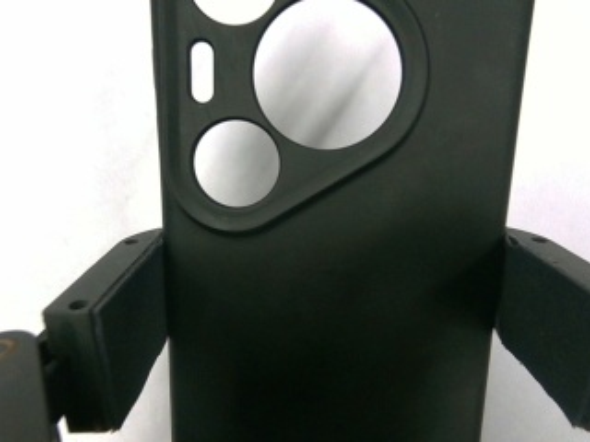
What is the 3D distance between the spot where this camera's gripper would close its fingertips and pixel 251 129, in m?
0.049

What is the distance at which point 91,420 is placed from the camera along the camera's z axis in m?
0.066

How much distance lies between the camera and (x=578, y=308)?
0.065m

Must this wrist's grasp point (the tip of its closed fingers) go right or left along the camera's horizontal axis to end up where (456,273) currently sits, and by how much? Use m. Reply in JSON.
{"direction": "right", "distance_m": 0.024}

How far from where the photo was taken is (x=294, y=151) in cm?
7.9

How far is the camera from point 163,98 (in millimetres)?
78

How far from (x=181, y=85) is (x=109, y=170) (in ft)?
0.229

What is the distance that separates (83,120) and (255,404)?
0.108 meters

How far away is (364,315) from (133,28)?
0.123 metres

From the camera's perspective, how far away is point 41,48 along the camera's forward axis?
0.451 ft

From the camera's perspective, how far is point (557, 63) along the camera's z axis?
0.434 feet

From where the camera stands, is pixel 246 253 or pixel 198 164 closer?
pixel 246 253

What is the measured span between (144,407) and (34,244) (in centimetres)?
6.5

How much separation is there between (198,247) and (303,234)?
2.2 cm

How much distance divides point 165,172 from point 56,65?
91mm

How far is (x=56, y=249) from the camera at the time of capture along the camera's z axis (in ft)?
0.431

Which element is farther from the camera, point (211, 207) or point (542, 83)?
point (542, 83)

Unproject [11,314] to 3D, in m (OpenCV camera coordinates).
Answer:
(-0.093, 0.031, 0.130)

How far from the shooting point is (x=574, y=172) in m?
0.129

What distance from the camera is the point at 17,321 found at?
13.0 centimetres

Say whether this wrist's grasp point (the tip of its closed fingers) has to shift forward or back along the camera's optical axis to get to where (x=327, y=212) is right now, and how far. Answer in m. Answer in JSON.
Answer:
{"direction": "back", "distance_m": 0.034}

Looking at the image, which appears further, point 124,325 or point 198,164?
point 198,164

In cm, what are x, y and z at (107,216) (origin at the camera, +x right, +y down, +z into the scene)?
(-6.2, -0.2, 13.2)

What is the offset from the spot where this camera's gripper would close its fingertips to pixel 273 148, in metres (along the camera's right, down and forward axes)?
(-0.017, -0.032, 0.019)

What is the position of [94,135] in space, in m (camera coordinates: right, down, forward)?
(-0.067, -0.029, 0.134)
